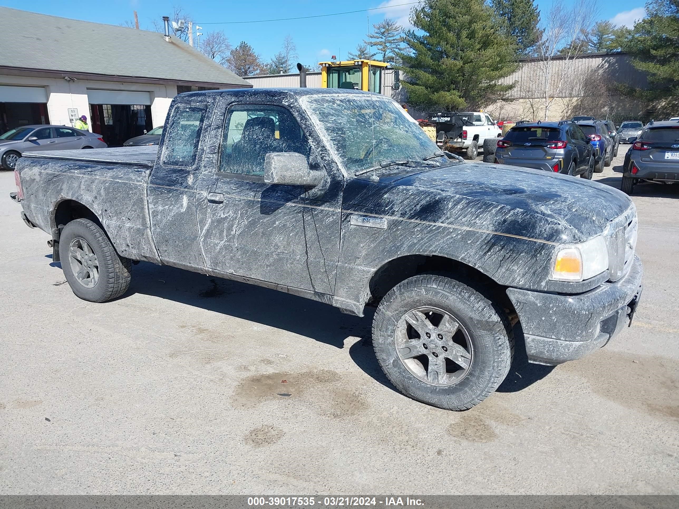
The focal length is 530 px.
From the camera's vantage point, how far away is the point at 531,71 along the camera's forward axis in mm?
45219

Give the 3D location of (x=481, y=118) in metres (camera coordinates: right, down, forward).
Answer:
(6.43, -6.14, 24.12)

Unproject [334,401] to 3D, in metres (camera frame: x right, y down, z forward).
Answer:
(-0.03, 1.01, 3.68)

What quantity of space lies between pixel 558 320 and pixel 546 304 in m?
0.11

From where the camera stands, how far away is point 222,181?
4.23 metres

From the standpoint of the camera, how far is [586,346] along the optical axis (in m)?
3.06

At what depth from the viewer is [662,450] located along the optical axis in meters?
3.07

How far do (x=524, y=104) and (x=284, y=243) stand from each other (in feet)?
147

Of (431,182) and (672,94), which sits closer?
(431,182)

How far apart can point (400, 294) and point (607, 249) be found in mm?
1269

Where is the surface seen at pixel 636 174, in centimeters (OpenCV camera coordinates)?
(639, -172, 1149)

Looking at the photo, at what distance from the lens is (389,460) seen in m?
3.03

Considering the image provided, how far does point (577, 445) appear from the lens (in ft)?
10.3

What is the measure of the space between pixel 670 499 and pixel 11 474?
11.4 feet

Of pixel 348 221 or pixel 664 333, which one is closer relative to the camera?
pixel 348 221

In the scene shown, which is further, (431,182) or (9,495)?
(431,182)

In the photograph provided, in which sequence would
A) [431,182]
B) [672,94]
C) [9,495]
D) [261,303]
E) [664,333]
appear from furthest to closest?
[672,94], [261,303], [664,333], [431,182], [9,495]

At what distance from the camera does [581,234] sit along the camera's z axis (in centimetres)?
299

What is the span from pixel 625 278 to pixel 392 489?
203cm

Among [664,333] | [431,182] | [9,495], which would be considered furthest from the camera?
[664,333]

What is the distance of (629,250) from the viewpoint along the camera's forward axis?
12.1 feet

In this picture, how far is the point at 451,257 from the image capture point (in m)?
3.20

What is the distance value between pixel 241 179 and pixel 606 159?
687 inches
